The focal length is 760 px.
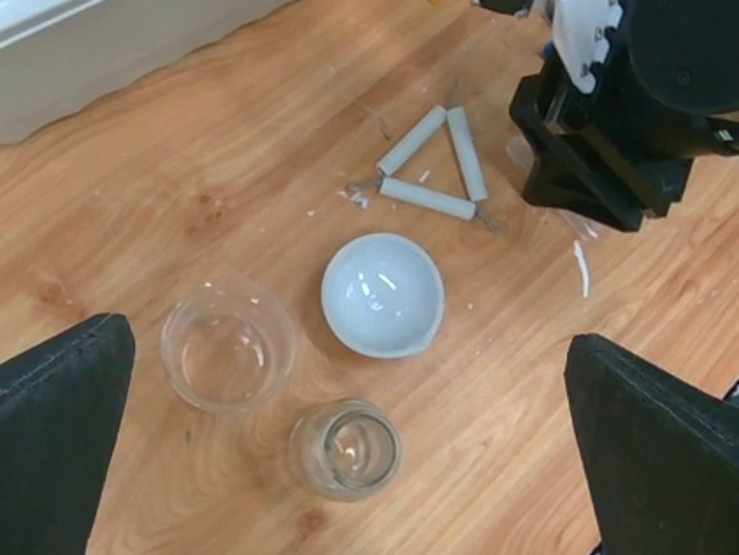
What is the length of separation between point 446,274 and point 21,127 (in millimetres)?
237

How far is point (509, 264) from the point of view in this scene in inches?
17.22

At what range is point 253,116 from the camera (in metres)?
0.423

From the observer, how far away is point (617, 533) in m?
0.122

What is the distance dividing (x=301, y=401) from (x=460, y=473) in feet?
0.305

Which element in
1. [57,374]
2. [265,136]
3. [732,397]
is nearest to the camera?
[57,374]

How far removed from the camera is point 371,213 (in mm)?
426

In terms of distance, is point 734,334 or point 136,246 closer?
point 136,246

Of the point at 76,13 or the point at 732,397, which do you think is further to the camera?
the point at 732,397

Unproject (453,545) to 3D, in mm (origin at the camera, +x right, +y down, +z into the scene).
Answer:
(43, 138, 399)

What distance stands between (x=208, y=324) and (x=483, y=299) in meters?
0.153

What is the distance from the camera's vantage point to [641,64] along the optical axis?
0.244 m

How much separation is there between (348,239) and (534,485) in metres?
0.166

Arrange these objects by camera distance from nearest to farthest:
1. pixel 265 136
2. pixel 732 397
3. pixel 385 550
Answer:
1. pixel 385 550
2. pixel 265 136
3. pixel 732 397

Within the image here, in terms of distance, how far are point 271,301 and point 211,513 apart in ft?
0.362

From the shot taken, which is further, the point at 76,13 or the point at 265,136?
the point at 265,136

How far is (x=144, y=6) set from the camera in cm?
31.9

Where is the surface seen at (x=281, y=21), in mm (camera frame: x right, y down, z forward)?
(-52, -150, 438)

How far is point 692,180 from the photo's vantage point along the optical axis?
47.5cm

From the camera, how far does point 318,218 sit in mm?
419

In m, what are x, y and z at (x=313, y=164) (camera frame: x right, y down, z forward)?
(-0.032, -0.064, 0.425)

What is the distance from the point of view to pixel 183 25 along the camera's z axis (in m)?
0.367

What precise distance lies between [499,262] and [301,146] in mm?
131
